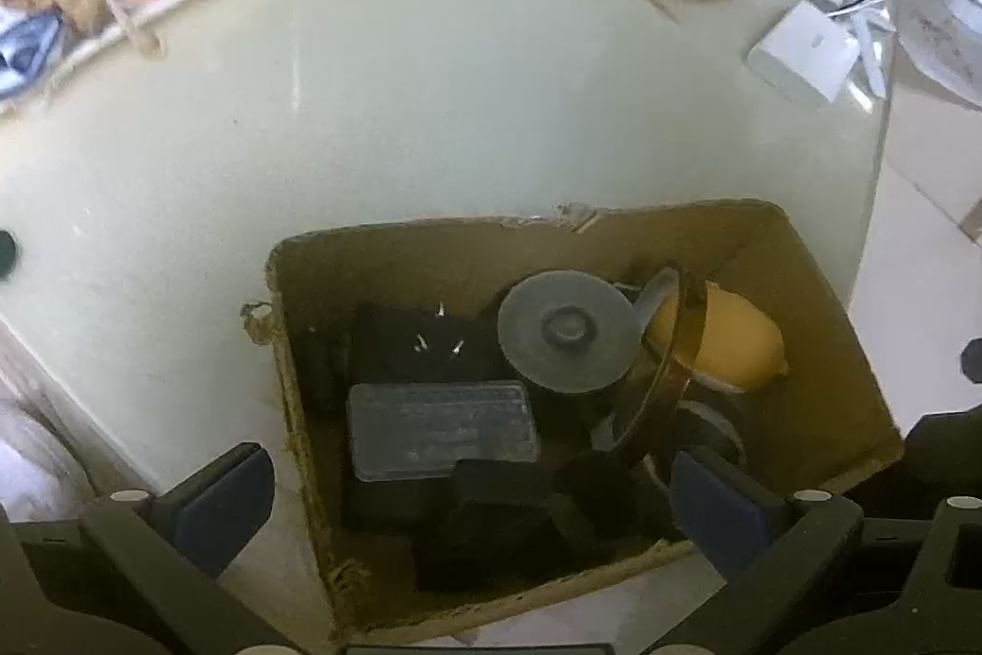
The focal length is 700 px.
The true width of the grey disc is 5.8cm.
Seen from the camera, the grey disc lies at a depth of 27.7cm.
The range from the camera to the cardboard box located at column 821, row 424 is 28.7cm.
